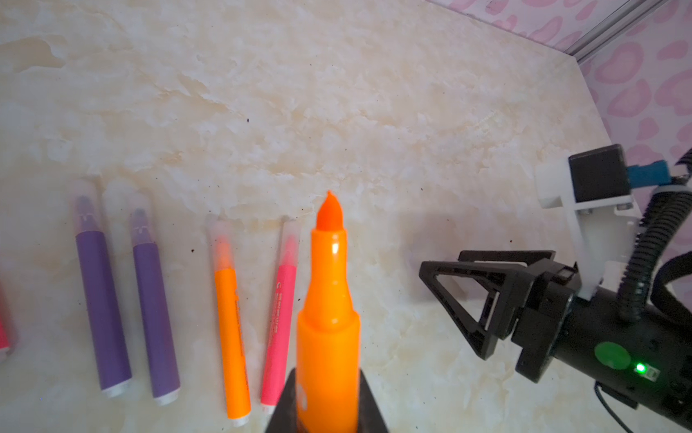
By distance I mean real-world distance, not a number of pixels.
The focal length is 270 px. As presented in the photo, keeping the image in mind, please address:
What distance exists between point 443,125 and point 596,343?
0.272 m

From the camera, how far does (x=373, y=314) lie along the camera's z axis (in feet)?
0.820

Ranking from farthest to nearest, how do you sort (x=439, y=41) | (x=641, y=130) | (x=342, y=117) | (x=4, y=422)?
(x=641, y=130)
(x=439, y=41)
(x=342, y=117)
(x=4, y=422)

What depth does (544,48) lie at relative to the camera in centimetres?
58.8

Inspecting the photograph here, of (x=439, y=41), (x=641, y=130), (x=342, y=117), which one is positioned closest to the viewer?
(x=342, y=117)

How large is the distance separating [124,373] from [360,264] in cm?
18.8

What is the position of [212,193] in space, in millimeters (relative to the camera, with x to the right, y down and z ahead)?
(-112, -18, 222)

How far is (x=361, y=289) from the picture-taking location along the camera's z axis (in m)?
0.253

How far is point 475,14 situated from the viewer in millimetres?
542

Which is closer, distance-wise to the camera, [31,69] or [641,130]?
[31,69]

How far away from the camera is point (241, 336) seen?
0.192 m

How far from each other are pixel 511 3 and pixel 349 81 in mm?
419

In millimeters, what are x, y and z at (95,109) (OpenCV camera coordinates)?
(-198, -78, 203)

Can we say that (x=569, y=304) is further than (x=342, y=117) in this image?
No

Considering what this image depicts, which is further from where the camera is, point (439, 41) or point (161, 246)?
point (439, 41)

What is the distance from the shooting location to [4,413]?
134 mm

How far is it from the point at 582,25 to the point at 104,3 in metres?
0.806

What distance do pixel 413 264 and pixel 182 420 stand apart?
0.226 meters

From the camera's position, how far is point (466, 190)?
0.358 meters

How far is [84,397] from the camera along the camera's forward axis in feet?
0.493

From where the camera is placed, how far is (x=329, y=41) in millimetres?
338

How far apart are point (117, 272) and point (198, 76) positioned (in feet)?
0.573

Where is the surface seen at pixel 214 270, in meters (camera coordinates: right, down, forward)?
(-0.101, 0.038, 0.200)
